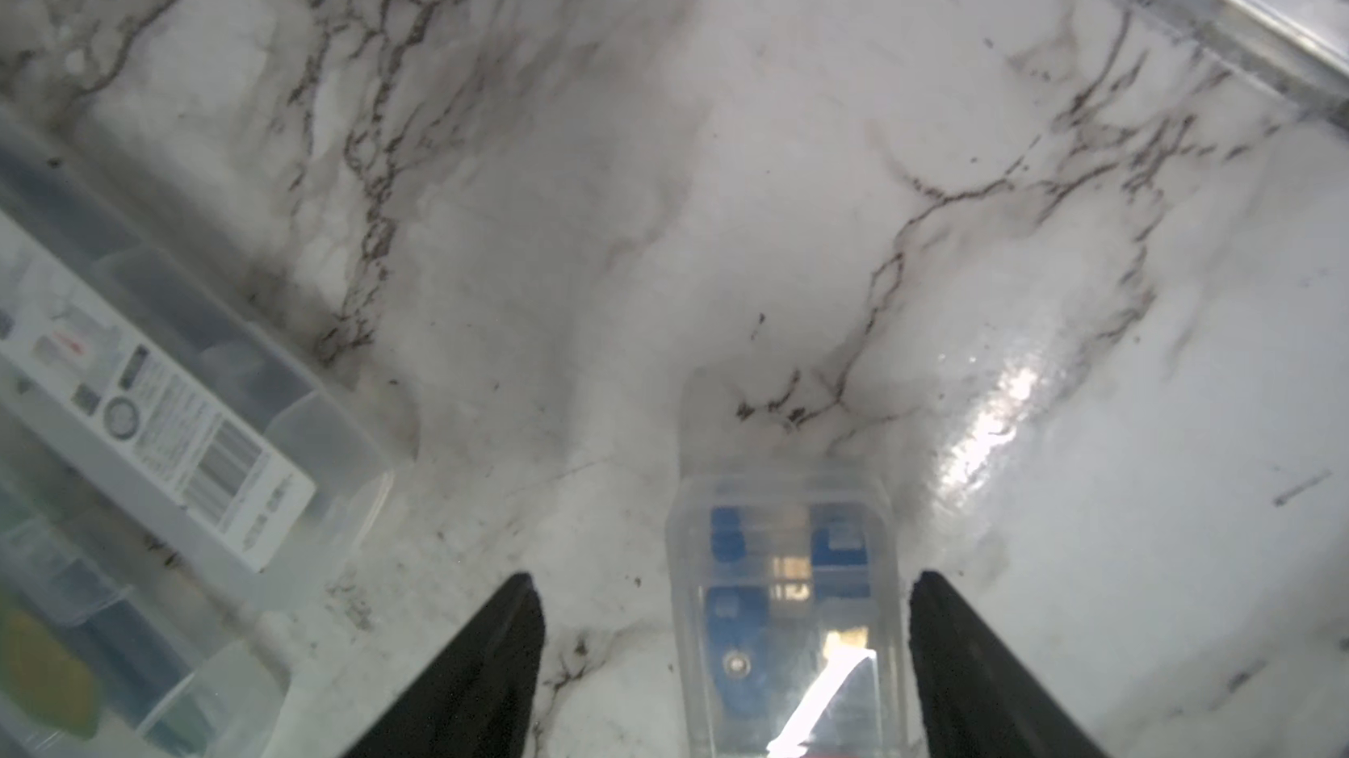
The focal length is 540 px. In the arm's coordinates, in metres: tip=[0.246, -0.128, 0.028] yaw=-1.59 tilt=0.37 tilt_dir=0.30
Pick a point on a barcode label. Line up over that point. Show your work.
Barcode label: pixel (231, 458)
Spot straight below the gripper: (743, 557)
Offset right in the image: about -0.100 m
Offset up in the image: about 0.021 m
Image right, in the arm's axes = (cos(yaw), sin(yaw)) = (cos(-1.59), sin(-1.59)) = (-0.019, -1.000)
Image up, in the arm's axes = (-sin(yaw), cos(yaw)) = (1.000, -0.019)
Move = offset right * image right + offset up * image up = -0.100 * (-0.019, -1.000) + 0.021 * (1.000, -0.019) = (0.023, 0.100) m
New position = tip + move = (0.246, -0.128) + (0.023, 0.100) = (0.269, -0.028) m
Length of the move = sqrt(0.023^2 + 0.100^2) = 0.103 m
Already lined up (within 0.02 m)? 0.103 >= 0.02, so no
